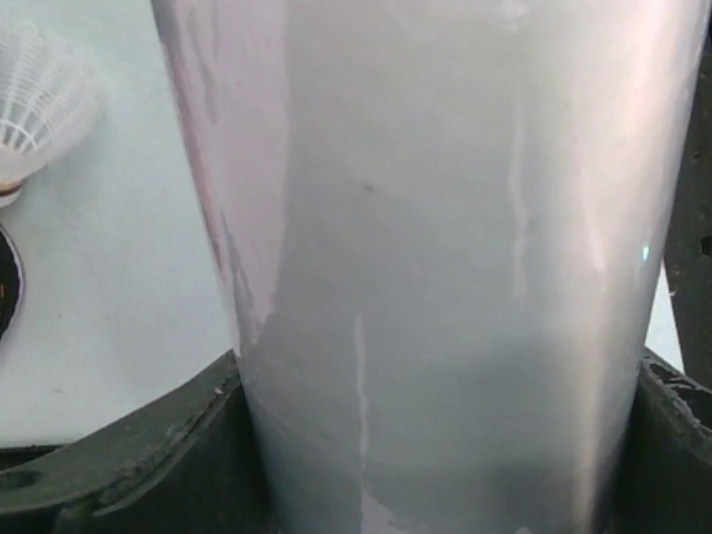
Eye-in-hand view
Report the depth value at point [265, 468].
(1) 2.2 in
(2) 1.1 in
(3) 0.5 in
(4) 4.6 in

(4)

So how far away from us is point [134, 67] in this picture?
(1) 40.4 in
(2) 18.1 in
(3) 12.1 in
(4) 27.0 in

(3)

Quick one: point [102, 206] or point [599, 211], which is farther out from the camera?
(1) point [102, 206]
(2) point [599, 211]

(1)

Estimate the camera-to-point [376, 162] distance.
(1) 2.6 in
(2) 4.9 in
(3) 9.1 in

(1)

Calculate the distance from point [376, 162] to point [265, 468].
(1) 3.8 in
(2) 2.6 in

(2)

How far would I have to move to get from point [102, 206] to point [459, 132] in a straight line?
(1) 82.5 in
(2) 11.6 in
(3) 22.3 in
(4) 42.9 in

(2)

